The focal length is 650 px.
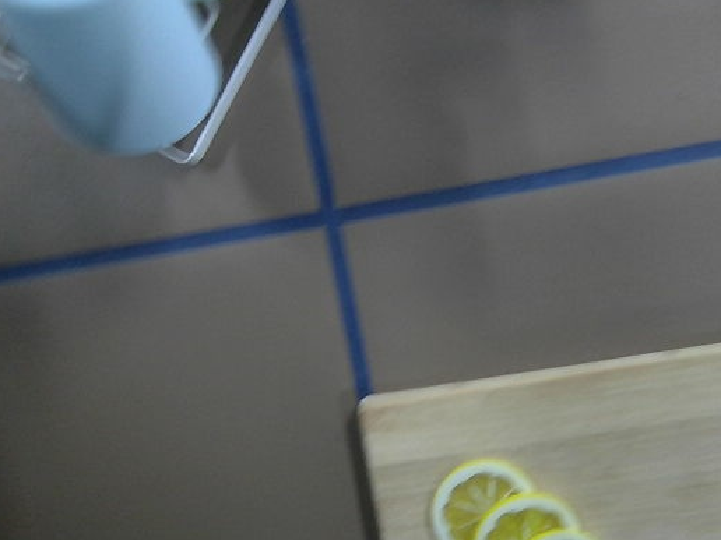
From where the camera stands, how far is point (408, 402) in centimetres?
35.8

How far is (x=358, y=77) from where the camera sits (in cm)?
36.7

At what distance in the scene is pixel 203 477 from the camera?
0.382 metres

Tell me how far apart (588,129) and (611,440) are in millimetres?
173

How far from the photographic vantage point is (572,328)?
36.3 cm

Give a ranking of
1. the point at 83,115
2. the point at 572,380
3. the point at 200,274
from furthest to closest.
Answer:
1. the point at 200,274
2. the point at 572,380
3. the point at 83,115

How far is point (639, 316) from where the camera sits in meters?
0.360

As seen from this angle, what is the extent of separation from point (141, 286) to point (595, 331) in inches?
10.26

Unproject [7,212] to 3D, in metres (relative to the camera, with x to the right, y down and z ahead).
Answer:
(-0.204, -0.033, 0.385)

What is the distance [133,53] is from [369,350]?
0.667 feet

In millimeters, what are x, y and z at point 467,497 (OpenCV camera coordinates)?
(59, 125, 353)

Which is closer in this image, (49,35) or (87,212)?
(49,35)

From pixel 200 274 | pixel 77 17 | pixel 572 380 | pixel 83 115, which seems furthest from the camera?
pixel 200 274

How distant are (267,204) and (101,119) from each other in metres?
0.126

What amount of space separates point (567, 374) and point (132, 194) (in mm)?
266

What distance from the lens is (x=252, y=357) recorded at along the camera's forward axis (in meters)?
0.377

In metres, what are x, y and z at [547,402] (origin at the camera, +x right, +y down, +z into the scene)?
(0.102, 0.073, 0.351)

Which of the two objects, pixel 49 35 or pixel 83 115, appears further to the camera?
pixel 83 115

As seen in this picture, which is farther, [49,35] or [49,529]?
[49,529]

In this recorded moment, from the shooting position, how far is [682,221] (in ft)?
1.168

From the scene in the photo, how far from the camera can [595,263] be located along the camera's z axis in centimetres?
36.1

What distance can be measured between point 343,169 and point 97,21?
171mm

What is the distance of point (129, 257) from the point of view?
381 millimetres
